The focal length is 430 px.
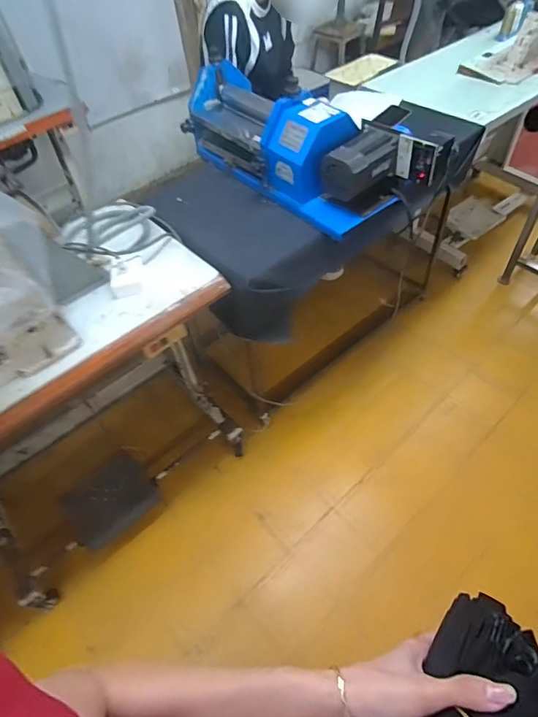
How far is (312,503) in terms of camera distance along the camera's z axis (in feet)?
4.740

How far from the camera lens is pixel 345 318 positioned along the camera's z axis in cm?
178.7

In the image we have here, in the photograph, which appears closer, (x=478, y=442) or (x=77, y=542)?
(x=77, y=542)

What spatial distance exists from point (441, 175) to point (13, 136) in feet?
5.326

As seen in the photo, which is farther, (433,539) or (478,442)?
(478,442)

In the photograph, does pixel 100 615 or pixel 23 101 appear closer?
pixel 100 615

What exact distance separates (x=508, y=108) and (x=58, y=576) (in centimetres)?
206.0

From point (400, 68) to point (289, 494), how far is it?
1695 mm

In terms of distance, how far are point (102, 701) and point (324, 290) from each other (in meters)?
1.634

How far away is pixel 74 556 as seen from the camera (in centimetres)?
128.6

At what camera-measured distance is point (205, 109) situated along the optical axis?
1.273 m

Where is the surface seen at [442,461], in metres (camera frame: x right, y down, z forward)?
(0.600, 0.357, 1.501)

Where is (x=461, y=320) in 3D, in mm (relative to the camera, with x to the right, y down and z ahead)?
(797, -156, 1797)

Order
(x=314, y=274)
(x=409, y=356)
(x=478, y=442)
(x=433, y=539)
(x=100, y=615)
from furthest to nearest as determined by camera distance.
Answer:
1. (x=409, y=356)
2. (x=478, y=442)
3. (x=433, y=539)
4. (x=100, y=615)
5. (x=314, y=274)

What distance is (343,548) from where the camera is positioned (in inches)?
53.21

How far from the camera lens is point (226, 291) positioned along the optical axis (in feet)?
3.394

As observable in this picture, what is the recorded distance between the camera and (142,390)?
1.532 metres

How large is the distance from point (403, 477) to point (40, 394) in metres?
1.148

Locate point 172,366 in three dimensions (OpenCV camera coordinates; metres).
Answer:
(-0.352, 0.028, 1.589)

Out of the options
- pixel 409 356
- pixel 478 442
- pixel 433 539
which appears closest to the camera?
pixel 433 539

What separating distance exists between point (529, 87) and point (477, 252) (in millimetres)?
691

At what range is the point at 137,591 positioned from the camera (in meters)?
1.272

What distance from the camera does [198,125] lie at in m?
1.301
